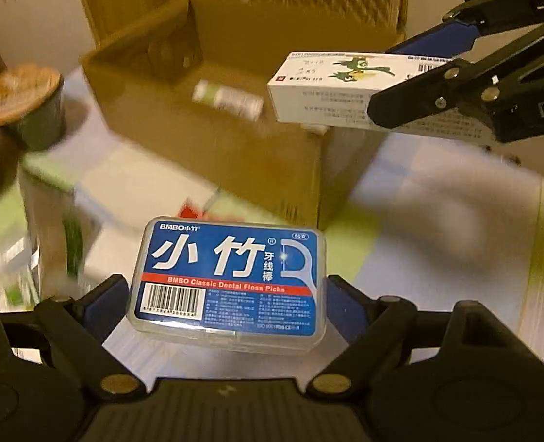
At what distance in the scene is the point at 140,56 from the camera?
0.44m

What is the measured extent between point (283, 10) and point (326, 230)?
0.28 metres

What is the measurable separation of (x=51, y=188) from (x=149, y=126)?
13.1cm

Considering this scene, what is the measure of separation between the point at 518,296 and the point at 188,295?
31.9 cm

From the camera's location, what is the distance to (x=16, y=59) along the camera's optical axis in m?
0.91

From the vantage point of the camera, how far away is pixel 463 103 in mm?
123

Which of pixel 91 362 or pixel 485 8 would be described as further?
pixel 485 8

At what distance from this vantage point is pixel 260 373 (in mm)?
274

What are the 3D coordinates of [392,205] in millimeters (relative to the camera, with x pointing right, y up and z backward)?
(127, 15, -368)

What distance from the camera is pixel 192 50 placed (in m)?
0.52

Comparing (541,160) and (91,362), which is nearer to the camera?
(91,362)

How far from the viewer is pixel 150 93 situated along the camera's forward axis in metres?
0.32

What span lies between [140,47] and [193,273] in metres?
0.41

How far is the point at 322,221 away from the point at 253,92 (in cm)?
26.0

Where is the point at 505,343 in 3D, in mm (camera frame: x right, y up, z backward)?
(60, -32, -75)

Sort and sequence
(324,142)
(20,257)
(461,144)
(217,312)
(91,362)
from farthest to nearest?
1. (461,144)
2. (20,257)
3. (324,142)
4. (217,312)
5. (91,362)

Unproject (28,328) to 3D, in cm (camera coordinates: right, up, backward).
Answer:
(-6.3, -3.0, -7.8)

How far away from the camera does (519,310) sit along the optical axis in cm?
28.3

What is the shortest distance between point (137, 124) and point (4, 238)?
0.681 ft

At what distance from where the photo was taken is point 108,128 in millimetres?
456

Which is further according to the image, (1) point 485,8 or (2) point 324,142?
(2) point 324,142

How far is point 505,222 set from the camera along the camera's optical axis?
0.34 m

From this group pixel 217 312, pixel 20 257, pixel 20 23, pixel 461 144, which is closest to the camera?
pixel 217 312
